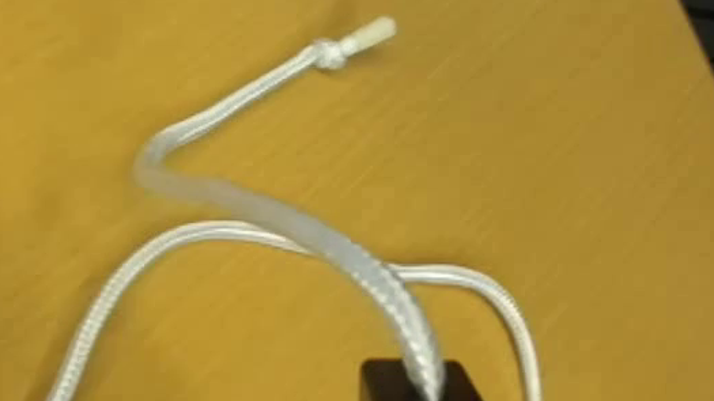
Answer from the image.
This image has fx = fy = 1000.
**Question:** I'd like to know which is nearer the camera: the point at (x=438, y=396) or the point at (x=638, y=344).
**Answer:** the point at (x=438, y=396)

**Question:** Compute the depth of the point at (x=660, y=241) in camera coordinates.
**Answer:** 448 mm

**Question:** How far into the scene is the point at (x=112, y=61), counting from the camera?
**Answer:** 305 mm

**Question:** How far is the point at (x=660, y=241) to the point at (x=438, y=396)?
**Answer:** 318 mm

